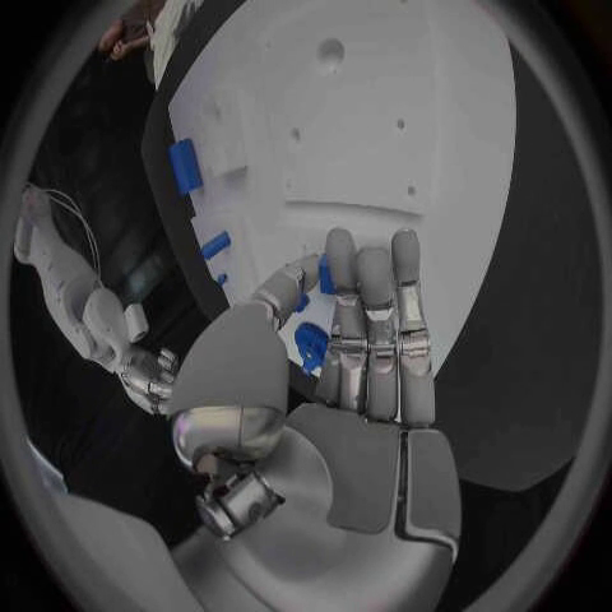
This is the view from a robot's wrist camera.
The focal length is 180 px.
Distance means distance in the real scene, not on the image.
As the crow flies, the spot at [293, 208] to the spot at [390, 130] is 0.088 meters.
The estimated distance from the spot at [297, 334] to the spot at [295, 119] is 0.176 meters.
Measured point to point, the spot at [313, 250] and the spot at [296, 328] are 0.103 meters apart.
